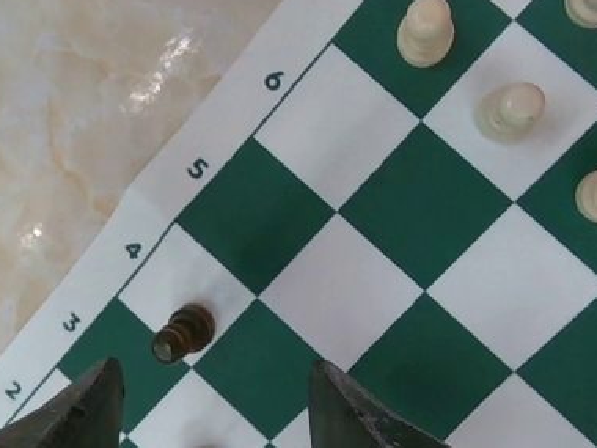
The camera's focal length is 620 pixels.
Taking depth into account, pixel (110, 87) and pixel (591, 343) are 17.3 centimetres apart.
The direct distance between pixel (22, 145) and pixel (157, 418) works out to 10.8 centimetres.
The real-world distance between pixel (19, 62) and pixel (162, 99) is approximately 5.4 centimetres.
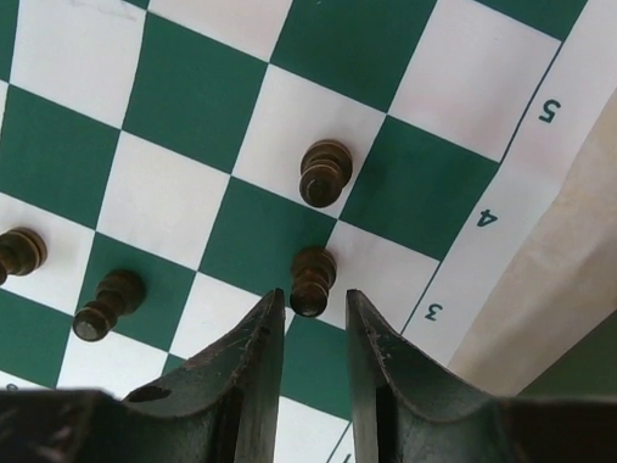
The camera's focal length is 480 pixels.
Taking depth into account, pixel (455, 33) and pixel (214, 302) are 11.6 centimetres apart.
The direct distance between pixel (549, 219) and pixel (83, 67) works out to 15.2 centimetres.
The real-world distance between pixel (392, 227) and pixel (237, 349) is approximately 7.5 centimetres.
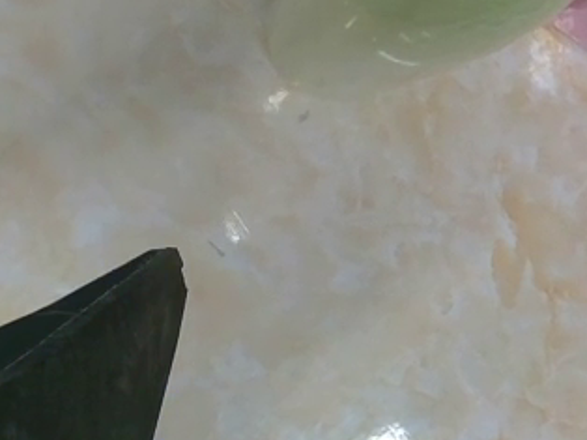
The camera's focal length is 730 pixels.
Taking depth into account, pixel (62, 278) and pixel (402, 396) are 13.9 centimetres apart.
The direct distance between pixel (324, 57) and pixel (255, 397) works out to 13.5 centimetres.
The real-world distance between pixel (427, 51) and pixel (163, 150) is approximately 12.0 centimetres.
